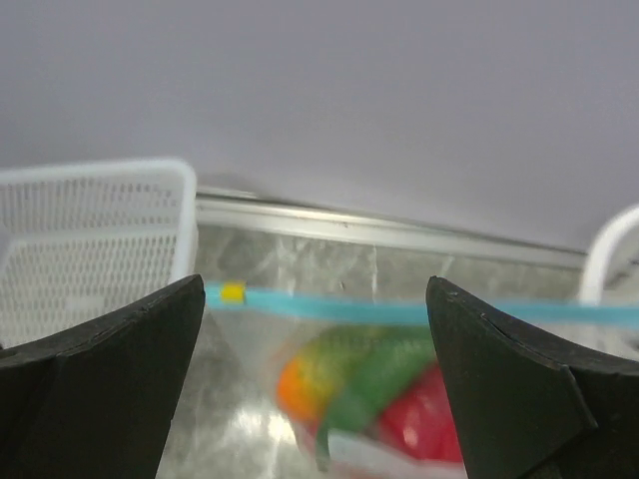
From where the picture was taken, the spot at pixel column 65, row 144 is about 50.9 centimeters away.
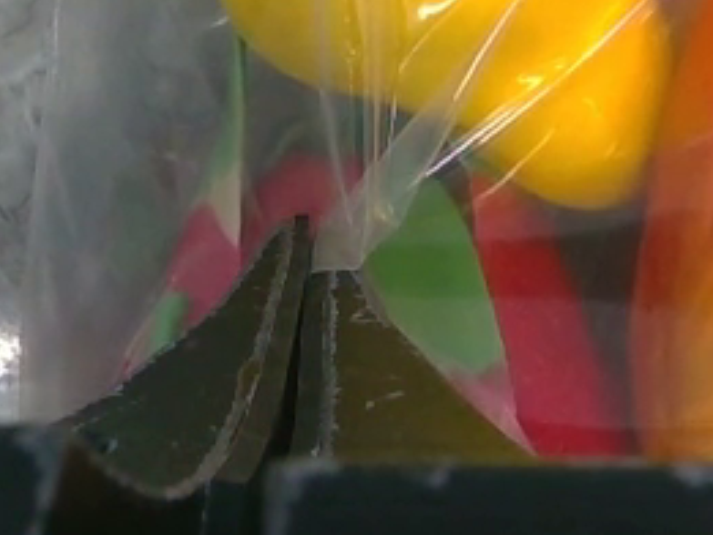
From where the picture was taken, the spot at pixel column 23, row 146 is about 20.2 centimeters away.
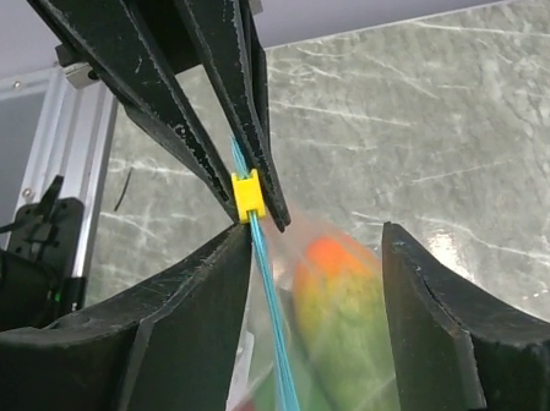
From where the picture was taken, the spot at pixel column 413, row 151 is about 42.7 centimeters away.
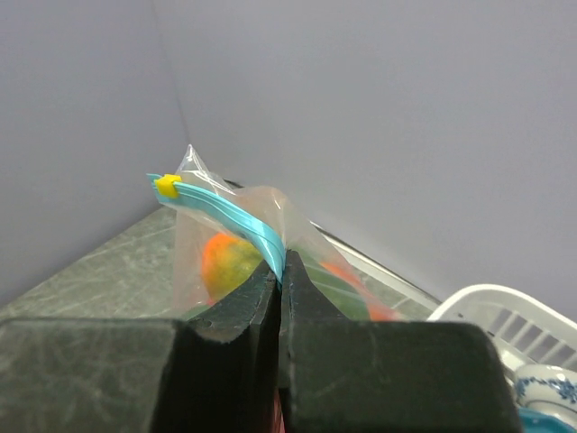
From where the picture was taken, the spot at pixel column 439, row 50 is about 46.3 centimeters away.
